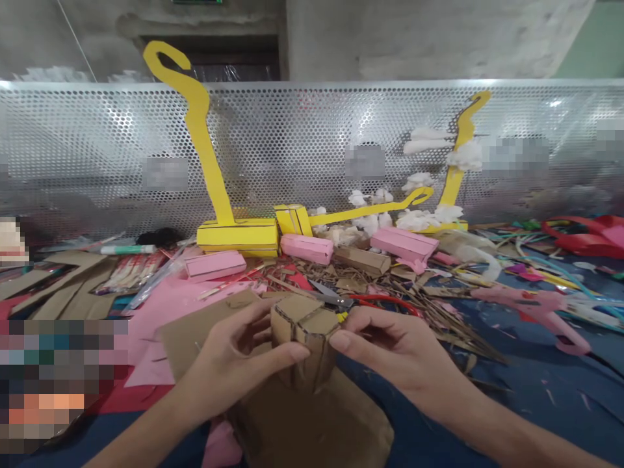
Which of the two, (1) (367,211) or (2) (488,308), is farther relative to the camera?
(1) (367,211)

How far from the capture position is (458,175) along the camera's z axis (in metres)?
0.56

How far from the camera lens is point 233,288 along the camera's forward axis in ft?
1.35

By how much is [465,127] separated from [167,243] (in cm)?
85.7

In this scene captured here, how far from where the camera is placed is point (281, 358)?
0.17 metres

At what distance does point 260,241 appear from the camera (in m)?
0.46

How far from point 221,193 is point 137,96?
0.97m

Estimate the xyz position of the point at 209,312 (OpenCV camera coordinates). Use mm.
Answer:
(-177, 180, 340)

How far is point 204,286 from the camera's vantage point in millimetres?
406

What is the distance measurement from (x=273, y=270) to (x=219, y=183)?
0.28m

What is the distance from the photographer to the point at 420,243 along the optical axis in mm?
478

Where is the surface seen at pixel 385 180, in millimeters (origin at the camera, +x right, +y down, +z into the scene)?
(202, -199, 587)

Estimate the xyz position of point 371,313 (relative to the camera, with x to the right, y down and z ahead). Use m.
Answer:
(0.055, 0.100, 0.199)

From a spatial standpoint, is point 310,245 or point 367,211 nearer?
point 310,245

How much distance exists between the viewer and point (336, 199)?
58.5 cm

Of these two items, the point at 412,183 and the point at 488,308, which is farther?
the point at 412,183

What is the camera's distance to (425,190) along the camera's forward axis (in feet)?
1.91

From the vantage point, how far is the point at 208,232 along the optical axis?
0.46 meters

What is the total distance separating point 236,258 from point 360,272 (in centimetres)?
28.1

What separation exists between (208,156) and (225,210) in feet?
0.50

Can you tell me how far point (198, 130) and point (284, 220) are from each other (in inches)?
11.68
